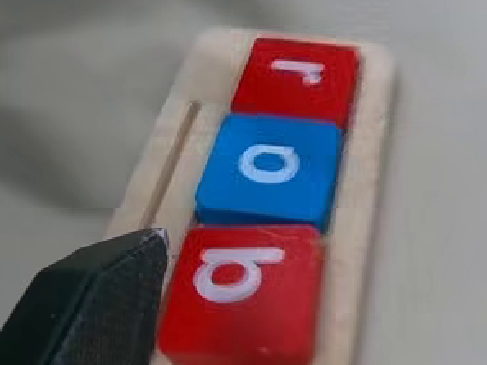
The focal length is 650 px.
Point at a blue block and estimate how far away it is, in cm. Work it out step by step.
Position in the image: (273, 169)
Edge pixels: (207, 167), (337, 180)
Span in the image = √((337 − 207)² + (180 − 167)²) = 131 px
Real span ≈ 3.2 cm
Depth = focal length × real span / span in the image = 650 × 3.2 / 131 = 15.9 cm
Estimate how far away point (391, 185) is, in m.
0.17
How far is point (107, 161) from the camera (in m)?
0.17
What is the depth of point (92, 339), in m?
0.07
